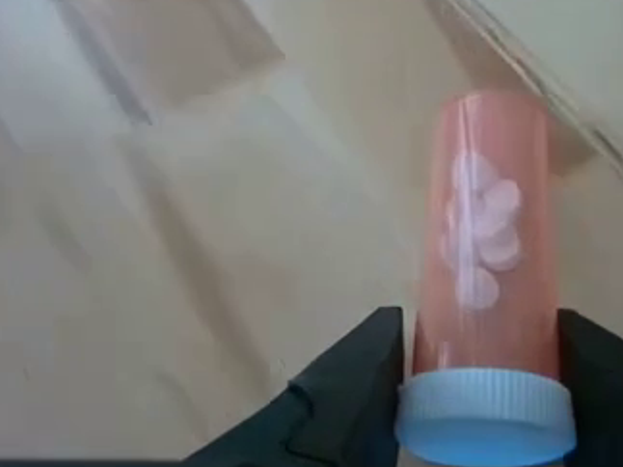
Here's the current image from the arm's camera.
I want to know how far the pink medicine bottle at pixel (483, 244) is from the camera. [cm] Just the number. 9.9
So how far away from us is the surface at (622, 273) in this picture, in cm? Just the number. 11.3
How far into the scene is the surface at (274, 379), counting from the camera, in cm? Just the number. 11.6
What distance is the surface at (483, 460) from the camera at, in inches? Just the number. 3.6
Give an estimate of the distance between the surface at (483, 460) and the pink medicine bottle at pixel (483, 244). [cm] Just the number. 3.3
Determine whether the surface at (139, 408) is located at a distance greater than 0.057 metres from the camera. yes
